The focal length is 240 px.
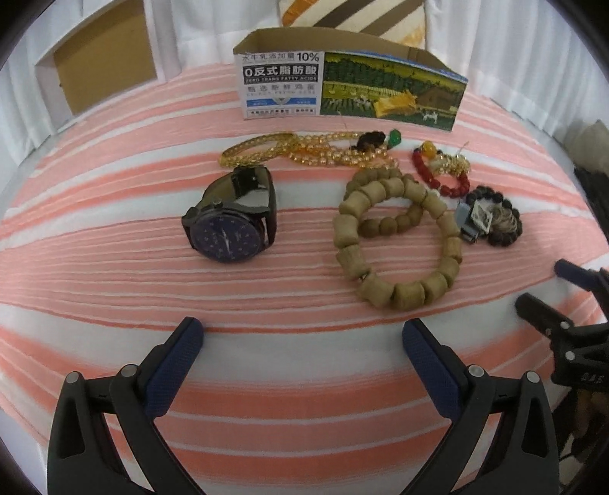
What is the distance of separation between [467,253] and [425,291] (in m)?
0.061

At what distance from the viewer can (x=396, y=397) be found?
0.090 m

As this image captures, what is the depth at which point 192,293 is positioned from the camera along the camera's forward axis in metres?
0.118

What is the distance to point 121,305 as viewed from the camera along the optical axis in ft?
0.359

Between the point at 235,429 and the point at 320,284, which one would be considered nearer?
the point at 235,429

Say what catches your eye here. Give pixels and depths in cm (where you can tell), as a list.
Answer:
- red bead bracelet (442,179)
- yellow translucent bangle (258,149)
- pink-and-white striped cloth (113,275): 12.1 cm
- dark blue dial (231,217): 10.7 cm
- open printed cardboard box (350,91): 21.1 cm

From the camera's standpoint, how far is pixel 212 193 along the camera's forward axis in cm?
13.6

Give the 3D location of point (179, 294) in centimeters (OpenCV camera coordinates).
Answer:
(-7.0, 2.6, 11.7)

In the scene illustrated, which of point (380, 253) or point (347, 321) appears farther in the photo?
point (380, 253)

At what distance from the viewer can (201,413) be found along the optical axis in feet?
0.272

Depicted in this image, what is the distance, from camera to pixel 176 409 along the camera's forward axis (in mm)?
82

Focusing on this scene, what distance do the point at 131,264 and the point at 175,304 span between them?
50 mm

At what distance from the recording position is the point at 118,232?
141 mm

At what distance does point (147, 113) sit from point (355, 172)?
0.346 meters

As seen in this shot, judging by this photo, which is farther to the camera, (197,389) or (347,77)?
(347,77)

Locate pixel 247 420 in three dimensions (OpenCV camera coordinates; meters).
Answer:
(-0.026, 0.078, 0.084)

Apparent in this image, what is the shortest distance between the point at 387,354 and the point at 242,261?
0.093 m

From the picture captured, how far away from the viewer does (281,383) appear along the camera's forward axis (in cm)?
9.5
